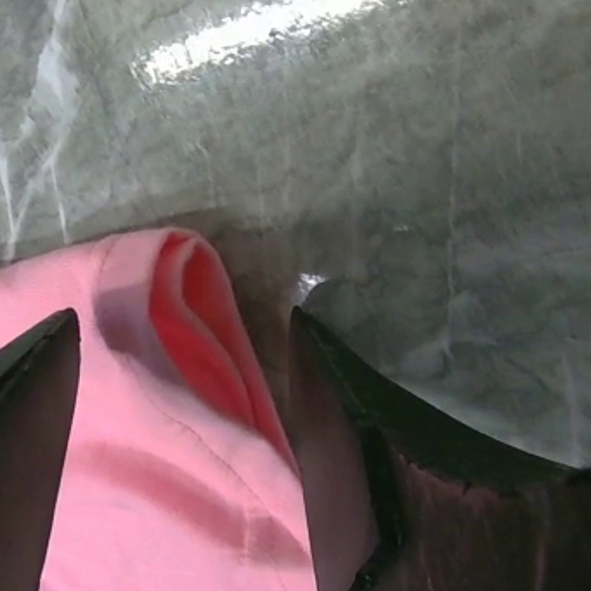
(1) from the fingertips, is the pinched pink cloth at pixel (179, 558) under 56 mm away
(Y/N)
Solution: N
